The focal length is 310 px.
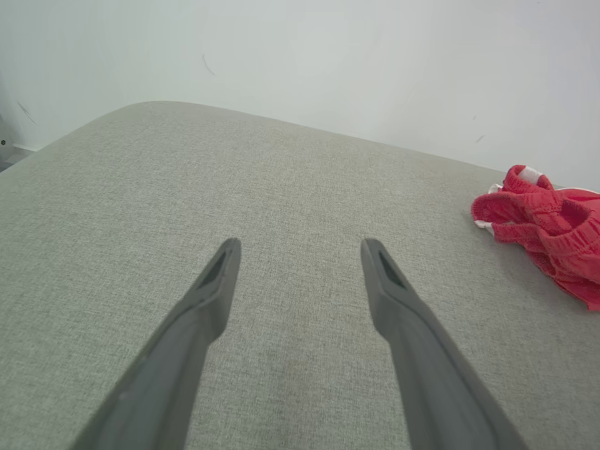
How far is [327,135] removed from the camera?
42.5cm

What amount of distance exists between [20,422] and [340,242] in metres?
0.212

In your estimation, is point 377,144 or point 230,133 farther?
point 377,144

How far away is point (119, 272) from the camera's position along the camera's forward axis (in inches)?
7.81

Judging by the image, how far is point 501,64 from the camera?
52.1 cm

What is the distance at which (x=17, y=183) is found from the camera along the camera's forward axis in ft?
0.847

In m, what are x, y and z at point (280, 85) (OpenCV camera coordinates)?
(-0.037, -0.272, 0.585)

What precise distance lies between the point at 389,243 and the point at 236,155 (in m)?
0.181

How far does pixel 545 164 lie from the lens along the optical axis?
615 millimetres

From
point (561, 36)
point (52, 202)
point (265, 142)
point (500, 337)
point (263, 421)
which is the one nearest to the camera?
point (263, 421)

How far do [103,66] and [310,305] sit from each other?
2.249 ft

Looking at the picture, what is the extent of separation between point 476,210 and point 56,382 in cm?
33.5

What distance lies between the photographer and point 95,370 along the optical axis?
0.158 metres

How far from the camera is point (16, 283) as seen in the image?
18.4 centimetres

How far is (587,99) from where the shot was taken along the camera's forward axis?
21.08 inches

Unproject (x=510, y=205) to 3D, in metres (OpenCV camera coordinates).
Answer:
(0.189, -0.017, 0.272)

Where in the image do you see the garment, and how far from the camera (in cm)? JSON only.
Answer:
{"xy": [579, 250], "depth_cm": 22.4}

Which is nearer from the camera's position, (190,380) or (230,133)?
(190,380)
